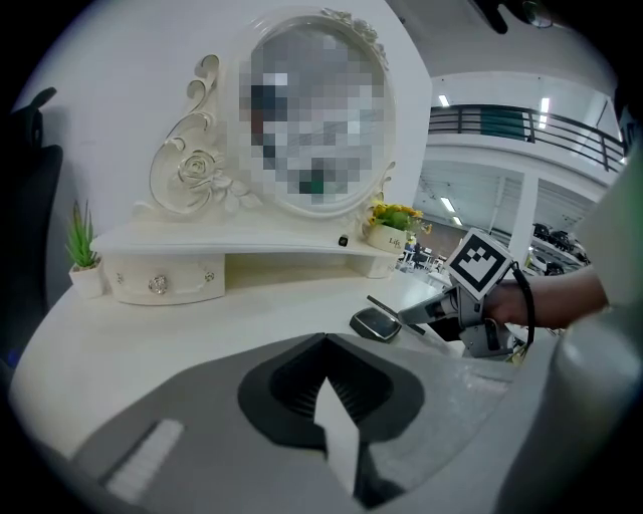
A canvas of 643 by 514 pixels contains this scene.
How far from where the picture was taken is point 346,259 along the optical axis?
51.2 cm

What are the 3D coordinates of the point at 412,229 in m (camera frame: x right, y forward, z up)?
(0.301, 0.466, 0.100)

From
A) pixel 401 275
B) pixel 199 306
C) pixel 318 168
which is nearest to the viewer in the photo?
pixel 199 306

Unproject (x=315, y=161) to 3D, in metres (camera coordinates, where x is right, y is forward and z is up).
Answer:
(-0.019, 0.350, 0.252)

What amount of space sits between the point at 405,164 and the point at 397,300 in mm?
600

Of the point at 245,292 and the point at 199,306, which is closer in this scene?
the point at 199,306

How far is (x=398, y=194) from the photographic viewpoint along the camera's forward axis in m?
0.600

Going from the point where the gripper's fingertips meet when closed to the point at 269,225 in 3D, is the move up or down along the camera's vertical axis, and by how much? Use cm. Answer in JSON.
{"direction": "up", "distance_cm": 12.8}

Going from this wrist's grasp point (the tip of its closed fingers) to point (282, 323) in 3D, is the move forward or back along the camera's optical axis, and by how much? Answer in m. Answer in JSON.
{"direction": "forward", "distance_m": 0.088}

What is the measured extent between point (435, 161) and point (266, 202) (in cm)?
307.5

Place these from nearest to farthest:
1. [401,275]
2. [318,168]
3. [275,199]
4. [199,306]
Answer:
[199,306], [275,199], [318,168], [401,275]

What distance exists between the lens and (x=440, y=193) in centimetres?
342.3

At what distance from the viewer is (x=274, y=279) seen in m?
0.307

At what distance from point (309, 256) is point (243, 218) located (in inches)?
7.84

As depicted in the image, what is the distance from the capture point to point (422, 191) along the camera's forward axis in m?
3.758

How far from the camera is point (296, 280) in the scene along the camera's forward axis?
1.081 feet

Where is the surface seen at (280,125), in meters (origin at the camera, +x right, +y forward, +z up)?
(-0.095, 0.267, 0.297)

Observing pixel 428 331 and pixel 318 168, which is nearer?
pixel 428 331

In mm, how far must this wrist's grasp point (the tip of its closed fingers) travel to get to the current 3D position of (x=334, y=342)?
19

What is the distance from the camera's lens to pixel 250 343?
0.151 m

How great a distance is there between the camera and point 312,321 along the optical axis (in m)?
0.218

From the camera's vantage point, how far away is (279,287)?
28.3cm

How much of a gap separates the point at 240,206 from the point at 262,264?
0.453 feet

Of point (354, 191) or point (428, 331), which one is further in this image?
point (354, 191)

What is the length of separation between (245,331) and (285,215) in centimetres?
25.7

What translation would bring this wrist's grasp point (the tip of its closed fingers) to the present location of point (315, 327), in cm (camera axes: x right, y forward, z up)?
(-1.9, 9.7, -4.6)

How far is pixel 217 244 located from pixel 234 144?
19.2 centimetres
